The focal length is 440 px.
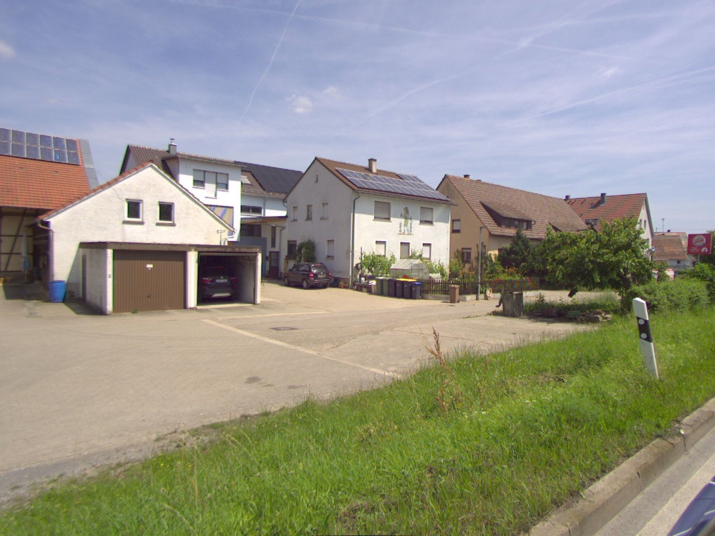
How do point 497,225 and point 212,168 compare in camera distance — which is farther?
point 497,225

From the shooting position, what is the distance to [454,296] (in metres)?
24.1

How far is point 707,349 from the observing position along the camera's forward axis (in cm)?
657

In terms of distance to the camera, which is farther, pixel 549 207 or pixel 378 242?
pixel 549 207

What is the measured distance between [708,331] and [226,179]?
113 ft

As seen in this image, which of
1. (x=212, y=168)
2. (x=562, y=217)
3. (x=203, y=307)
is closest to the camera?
(x=203, y=307)

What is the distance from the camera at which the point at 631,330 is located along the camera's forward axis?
9879 millimetres

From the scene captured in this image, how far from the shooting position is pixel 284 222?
37254 millimetres

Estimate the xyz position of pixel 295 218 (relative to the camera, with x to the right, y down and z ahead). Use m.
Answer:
(-5.00, -3.86, 36.21)

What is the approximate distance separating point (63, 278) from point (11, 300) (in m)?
2.33

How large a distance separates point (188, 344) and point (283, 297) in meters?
13.3

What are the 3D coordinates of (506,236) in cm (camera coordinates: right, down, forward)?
(1431, -289, 4235)

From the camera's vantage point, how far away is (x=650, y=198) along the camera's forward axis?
210 ft

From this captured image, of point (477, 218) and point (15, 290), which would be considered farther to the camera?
point (477, 218)

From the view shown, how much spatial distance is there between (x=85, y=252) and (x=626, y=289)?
851 inches

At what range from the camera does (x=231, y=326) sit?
46.7 feet

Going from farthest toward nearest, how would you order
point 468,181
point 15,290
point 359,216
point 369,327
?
point 468,181
point 359,216
point 15,290
point 369,327

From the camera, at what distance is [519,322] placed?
607 inches

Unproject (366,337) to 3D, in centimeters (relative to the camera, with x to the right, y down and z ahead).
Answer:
(24, 181, 1199)

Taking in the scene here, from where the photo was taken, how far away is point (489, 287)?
25.8 m

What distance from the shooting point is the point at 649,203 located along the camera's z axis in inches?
2539

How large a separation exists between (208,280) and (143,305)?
3075 mm

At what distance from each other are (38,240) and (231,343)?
19.9 m
